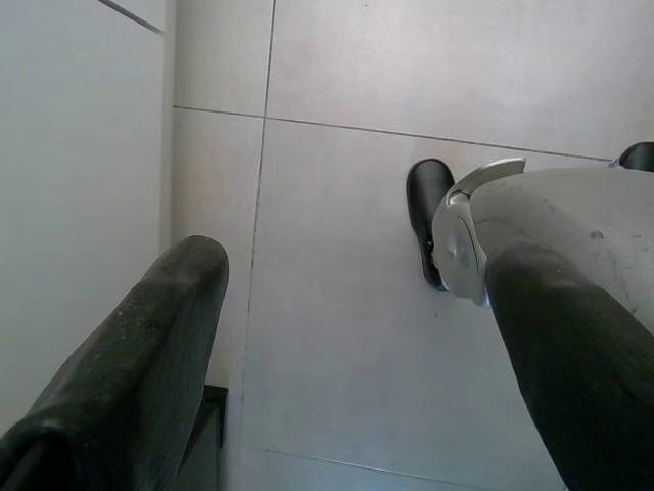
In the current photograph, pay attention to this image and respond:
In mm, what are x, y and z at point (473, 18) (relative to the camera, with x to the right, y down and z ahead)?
(190, -300, 551)

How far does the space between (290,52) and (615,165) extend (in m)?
0.473

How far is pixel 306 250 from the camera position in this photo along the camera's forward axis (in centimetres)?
63.3

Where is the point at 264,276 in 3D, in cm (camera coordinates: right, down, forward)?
(-10.3, 5.0, 64.7)

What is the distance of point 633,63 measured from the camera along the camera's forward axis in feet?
1.781

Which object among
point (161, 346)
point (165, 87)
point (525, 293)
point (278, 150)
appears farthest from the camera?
point (278, 150)

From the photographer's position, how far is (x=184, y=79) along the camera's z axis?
60.1cm

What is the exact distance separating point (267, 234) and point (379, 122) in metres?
0.233

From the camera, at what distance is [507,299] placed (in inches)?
3.56

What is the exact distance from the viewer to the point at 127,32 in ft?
1.420

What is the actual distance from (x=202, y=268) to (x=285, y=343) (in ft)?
1.967

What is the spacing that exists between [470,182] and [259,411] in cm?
54.2

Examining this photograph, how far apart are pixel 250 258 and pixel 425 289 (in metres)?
0.270

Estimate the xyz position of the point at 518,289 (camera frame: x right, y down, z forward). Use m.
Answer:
(0.039, 0.009, 0.086)

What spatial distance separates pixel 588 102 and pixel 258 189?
18.60 inches

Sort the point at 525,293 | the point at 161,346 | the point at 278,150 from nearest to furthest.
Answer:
the point at 161,346 < the point at 525,293 < the point at 278,150

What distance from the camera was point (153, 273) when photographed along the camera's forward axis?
8.1cm

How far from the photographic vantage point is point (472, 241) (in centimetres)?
28.1

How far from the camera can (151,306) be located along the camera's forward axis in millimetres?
69

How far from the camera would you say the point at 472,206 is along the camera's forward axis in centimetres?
27.6

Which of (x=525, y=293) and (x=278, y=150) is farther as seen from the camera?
(x=278, y=150)

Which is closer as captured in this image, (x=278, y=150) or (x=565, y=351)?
(x=565, y=351)

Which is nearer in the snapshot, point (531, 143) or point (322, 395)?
point (531, 143)
